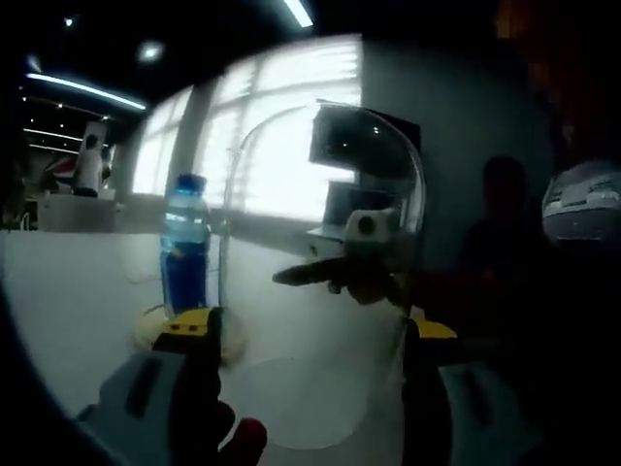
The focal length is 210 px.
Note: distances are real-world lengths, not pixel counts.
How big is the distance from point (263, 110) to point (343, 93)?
76.4 cm

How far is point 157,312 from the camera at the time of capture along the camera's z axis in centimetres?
22.8

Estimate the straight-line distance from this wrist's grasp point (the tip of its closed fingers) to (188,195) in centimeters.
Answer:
18.6

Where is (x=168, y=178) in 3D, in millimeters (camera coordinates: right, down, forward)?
(-1940, -620, 2145)

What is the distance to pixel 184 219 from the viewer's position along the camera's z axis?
0.201m

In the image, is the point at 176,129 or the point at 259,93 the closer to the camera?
the point at 259,93

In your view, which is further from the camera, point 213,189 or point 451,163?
point 213,189

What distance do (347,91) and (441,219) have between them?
118.4cm

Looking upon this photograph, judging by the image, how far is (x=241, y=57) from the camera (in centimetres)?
189.0

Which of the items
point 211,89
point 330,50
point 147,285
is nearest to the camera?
point 147,285

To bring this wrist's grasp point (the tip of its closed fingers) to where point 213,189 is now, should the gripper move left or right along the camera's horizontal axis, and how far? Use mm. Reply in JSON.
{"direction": "left", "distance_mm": 993}

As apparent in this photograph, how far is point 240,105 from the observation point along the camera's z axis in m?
1.795

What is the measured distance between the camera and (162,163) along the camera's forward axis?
225.0cm

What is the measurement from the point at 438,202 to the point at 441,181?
0.136 meters

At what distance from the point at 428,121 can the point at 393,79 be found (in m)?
0.480

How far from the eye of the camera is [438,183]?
1075mm

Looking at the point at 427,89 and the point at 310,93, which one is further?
the point at 310,93

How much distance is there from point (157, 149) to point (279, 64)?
2.297 meters

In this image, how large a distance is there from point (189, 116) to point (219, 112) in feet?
2.207

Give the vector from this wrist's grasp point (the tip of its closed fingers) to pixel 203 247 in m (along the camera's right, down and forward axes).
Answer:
(-0.132, -0.025, 0.094)

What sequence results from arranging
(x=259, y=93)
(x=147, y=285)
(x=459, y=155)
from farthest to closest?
1. (x=259, y=93)
2. (x=459, y=155)
3. (x=147, y=285)

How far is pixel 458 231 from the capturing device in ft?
3.296

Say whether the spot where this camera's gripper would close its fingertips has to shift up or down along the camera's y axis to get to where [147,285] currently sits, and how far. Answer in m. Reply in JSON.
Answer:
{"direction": "down", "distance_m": 0.082}

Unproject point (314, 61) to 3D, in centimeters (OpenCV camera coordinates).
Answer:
(-0.9, -156.0, 150.4)

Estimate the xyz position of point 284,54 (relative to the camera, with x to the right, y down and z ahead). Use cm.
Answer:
(-33.6, -184.8, 164.1)

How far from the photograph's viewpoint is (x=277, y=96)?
1620 millimetres

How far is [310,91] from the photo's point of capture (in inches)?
59.04
